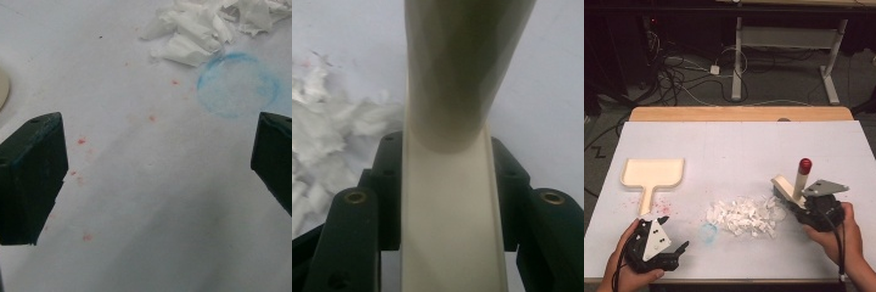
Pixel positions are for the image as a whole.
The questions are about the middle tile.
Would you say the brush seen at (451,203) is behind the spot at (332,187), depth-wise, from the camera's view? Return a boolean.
False
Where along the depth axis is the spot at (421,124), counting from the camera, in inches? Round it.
Its depth is about 3 inches.
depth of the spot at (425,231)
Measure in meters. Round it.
The spot at (425,231) sits about 0.07 meters away.
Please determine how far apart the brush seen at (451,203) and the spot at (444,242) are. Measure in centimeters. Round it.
approx 1 centimeter
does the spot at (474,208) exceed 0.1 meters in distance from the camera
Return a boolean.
False
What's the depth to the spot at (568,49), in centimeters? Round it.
Depth: 25 centimeters.
